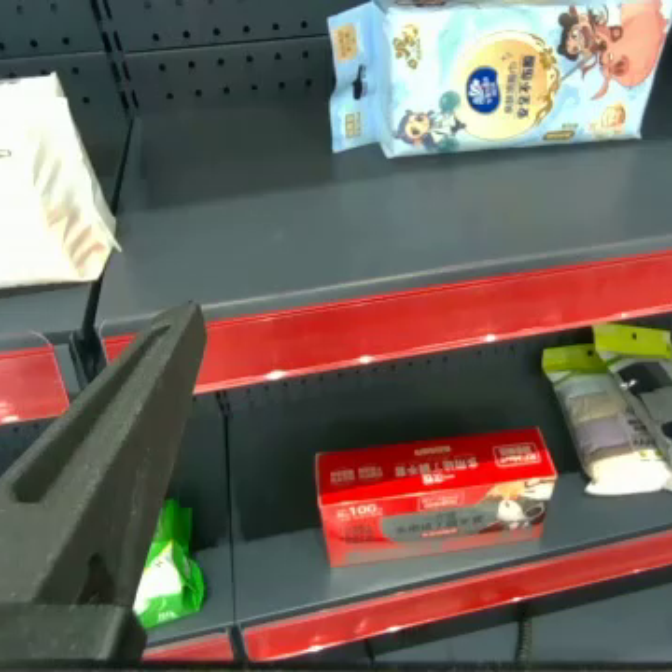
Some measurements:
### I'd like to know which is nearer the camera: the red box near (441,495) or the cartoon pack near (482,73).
cartoon pack

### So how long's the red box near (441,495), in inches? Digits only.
9

